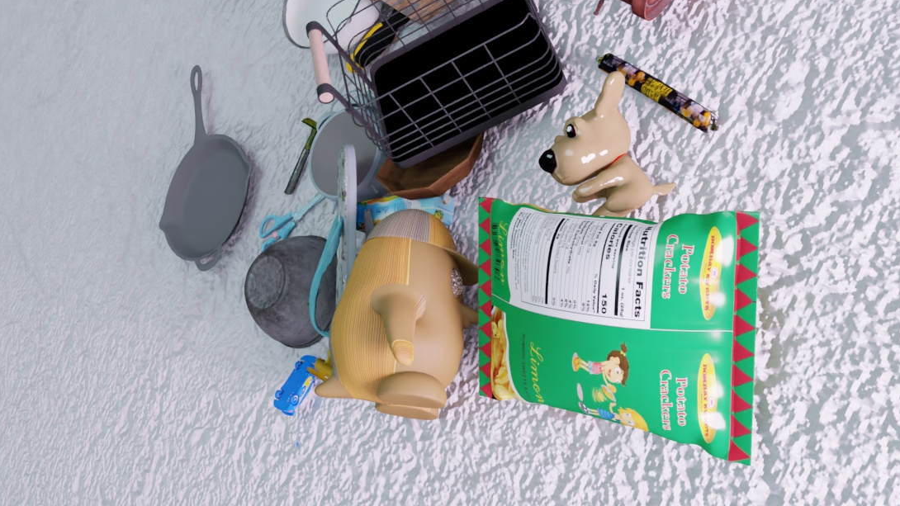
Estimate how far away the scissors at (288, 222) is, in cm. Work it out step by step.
Edges: (259, 236), (326, 198)
Real size across the view: about 10.3 cm
Apparent size = sqrt((326 - 259)^2 + (236 - 198)^2) = 77 px
Focal length: about 760 px
Distance = focal length * real size / apparent size = 760 * 10.3 / 77 = 101.7 cm
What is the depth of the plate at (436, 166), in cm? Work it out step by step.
Edges: (376, 177), (481, 149)
Real size across the view: about 12.0 cm
Apparent size = sqrt((481 - 376)^2 + (177 - 149)^2) = 109 px
Distance = focal length * real size / apparent size = 760 * 12.0 / 109 = 83.7 cm
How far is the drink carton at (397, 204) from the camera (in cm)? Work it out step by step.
Edges: (357, 215), (455, 208)
Real size across the view: about 11.2 cm
Apparent size = sqrt((455 - 357)^2 + (215 - 208)^2) = 98 px
Distance = focal length * real size / apparent size = 760 * 11.2 / 98 = 86.9 cm
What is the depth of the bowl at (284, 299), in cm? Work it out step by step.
Edges: (294, 236), (294, 348)
Real size across the view: about 13.9 cm
Apparent size = 348 - 236 = 112 px
Distance = focal length * real size / apparent size = 760 * 13.9 / 112 = 94.3 cm
